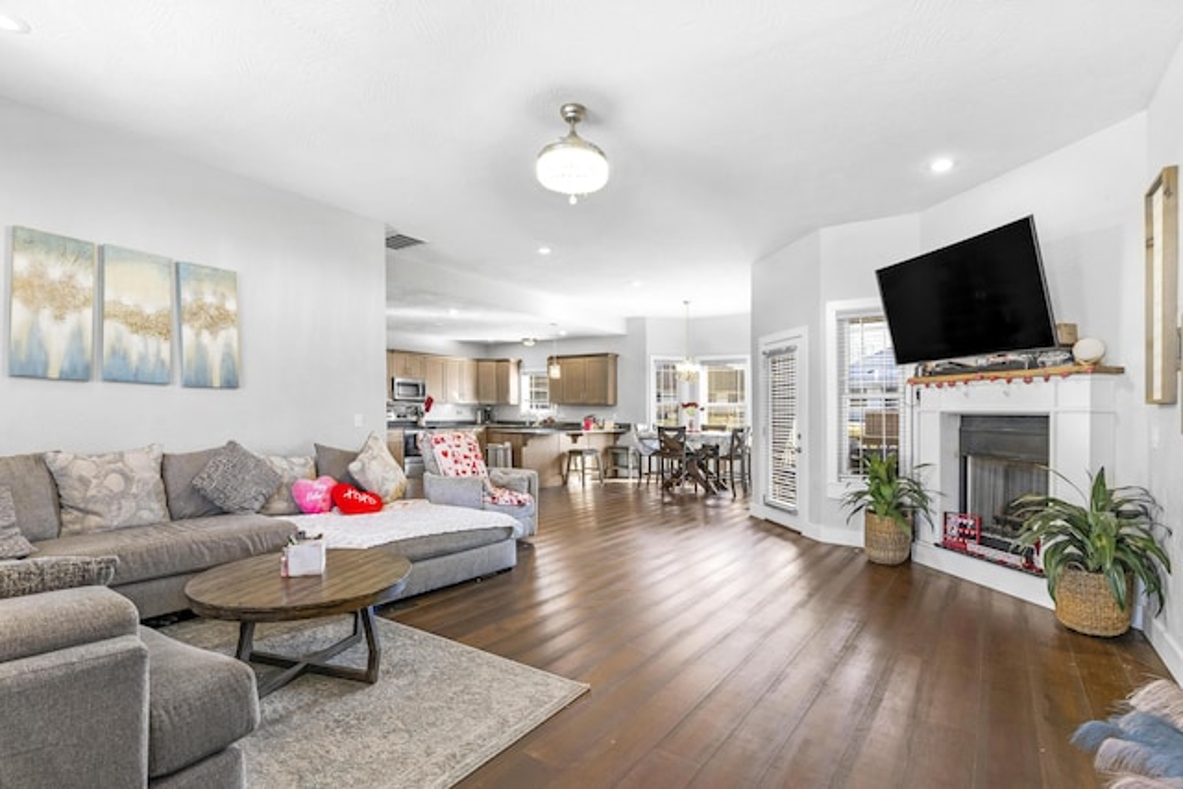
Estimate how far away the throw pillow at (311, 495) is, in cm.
405.9
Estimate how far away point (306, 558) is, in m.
2.545
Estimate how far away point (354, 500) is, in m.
4.109
